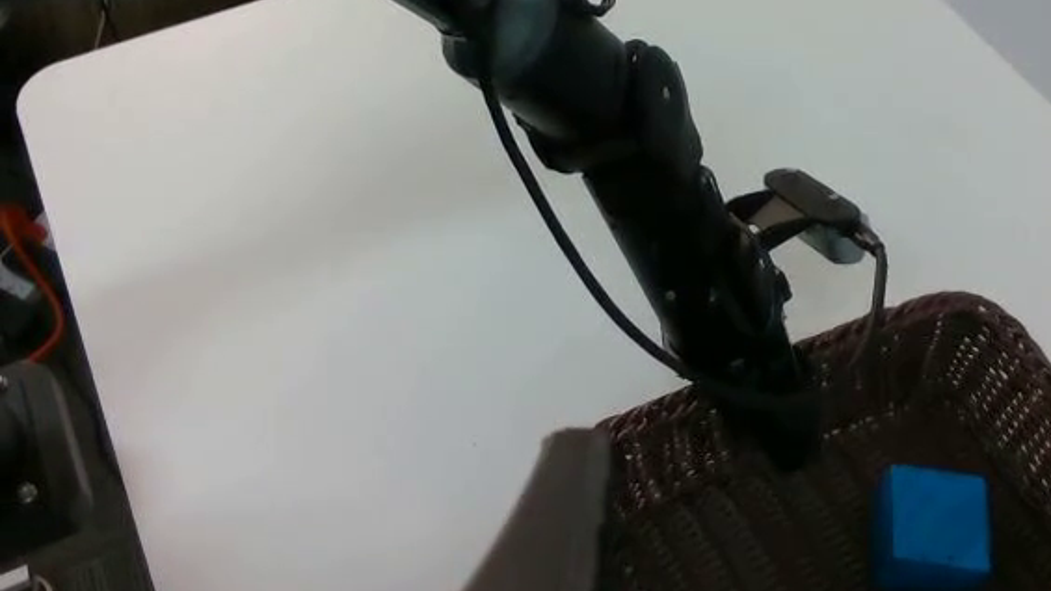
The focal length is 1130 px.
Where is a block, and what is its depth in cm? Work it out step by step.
Position in the image: (931, 526)
Edges: (873, 526), (989, 536)
Apparent span = sqrt((989 - 873)^2 + (536 - 526)^2) = 116 px
True span: about 6.0 cm
Depth = focal length * true span / apparent span = 1130 * 6.0 / 116 = 58.4 cm
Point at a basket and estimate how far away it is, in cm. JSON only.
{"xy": [1042, 372], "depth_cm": 65.6}
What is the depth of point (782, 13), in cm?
93.7
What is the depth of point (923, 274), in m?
0.78
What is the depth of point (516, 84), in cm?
46.2
